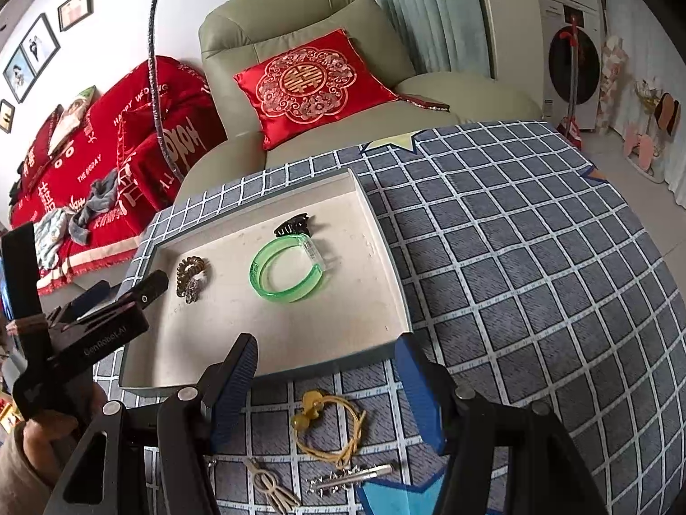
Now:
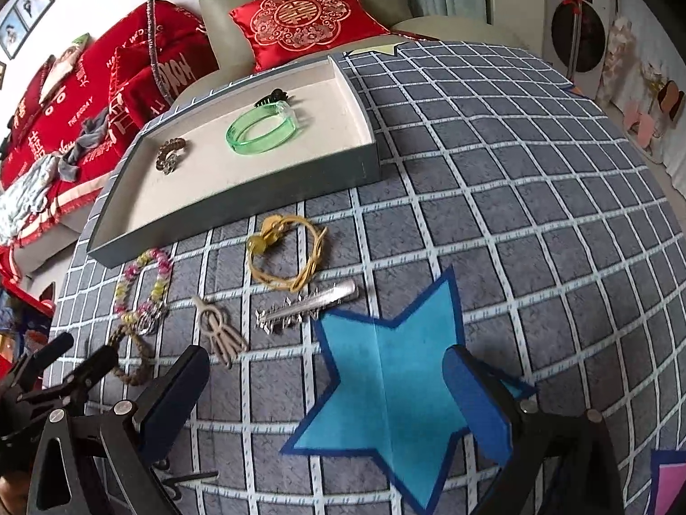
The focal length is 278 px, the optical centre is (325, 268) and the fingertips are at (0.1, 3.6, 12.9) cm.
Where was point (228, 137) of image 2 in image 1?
[252, 277]
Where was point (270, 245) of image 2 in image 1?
[312, 420]
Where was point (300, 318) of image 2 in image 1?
[344, 486]
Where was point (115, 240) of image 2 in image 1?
[144, 388]
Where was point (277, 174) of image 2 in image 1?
[317, 364]
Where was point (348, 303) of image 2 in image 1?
[385, 475]
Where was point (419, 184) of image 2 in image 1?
[449, 355]
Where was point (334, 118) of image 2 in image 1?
[362, 261]
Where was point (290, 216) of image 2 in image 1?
[329, 393]
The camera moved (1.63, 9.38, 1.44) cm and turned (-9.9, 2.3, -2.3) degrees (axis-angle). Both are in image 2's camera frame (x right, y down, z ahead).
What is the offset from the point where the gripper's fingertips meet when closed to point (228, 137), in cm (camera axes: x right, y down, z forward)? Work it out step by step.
Match in image 1: (252, 277)
Lens distortion: too large to triangulate
Depth by eye ≈ 24.6 cm
Right of the camera ≈ -9.7 cm
Down from the camera ≈ -13.2 cm
Offset = (right, down, depth) - fingertips = (-9.7, -13.2, 24.6) - (0.1, 3.6, 12.9) = (-9.8, -16.8, 11.7) cm
Between the fingers? no
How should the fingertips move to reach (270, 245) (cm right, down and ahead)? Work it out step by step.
Match in image 1: (312, 420)
Lens distortion: too large to triangulate
Depth by eye ≈ 18.9 cm
Right of the camera = (x - centre x) * depth / focal length = (270 - 325) * 18.9 / 278 = -3.7 cm
Down from the camera = (y - centre y) * depth / focal length = (245 - 268) * 18.9 / 278 = -1.6 cm
Offset = (right, down, depth) - fingertips = (-3.7, -1.6, 18.9) - (0.1, 3.6, 12.9) = (-3.8, -5.2, 6.0) cm
Between the fingers? no
